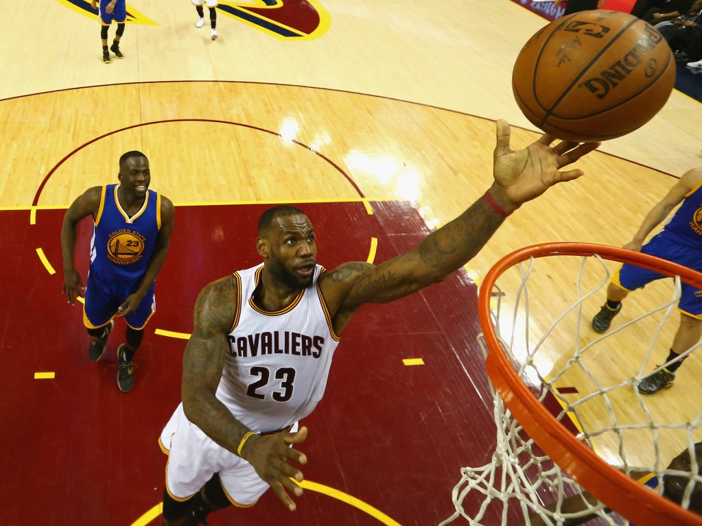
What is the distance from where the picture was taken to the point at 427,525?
11.8ft

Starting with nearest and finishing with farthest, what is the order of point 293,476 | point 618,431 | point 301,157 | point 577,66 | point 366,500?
point 293,476
point 577,66
point 618,431
point 366,500
point 301,157

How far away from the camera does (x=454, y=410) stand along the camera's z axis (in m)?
4.32

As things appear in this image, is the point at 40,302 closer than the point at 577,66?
No

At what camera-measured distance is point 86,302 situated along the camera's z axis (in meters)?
4.01

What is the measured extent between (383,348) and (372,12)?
9536mm

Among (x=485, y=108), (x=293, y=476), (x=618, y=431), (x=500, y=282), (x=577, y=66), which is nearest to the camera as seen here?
(x=293, y=476)

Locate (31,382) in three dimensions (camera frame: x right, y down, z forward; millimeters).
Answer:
(-2184, 817, 4147)

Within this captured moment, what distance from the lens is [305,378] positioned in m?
2.77

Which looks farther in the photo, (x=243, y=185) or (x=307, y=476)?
(x=243, y=185)

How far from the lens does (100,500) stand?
138 inches

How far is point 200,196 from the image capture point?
626 cm

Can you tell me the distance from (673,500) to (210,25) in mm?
10564

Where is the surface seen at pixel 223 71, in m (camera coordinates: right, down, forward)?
(-1.91, -2.87, 9.07)

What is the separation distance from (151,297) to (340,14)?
31.3 ft

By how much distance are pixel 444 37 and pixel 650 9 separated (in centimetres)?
384

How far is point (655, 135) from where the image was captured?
8.90 meters

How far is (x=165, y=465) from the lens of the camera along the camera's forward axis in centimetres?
375

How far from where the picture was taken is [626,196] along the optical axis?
7.22 m

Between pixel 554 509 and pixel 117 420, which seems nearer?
pixel 554 509

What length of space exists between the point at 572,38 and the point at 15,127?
22.4 ft

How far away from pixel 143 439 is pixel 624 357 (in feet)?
12.3

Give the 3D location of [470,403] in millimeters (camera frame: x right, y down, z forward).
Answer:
(863, 1017, 4379)
